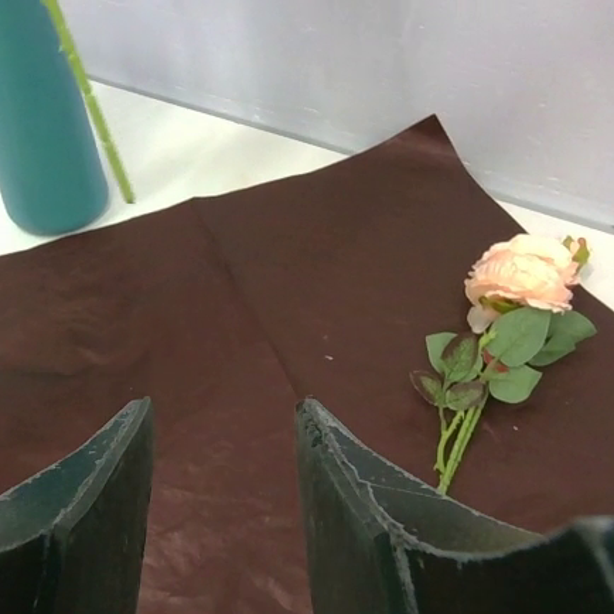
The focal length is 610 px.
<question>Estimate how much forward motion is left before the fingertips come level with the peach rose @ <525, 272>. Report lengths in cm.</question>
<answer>approx. 23 cm</answer>
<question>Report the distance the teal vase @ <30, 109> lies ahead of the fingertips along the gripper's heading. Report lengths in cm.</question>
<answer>approx. 36 cm</answer>
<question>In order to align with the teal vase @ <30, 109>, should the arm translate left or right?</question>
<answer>left</answer>
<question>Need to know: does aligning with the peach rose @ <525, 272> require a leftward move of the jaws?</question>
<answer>no</answer>
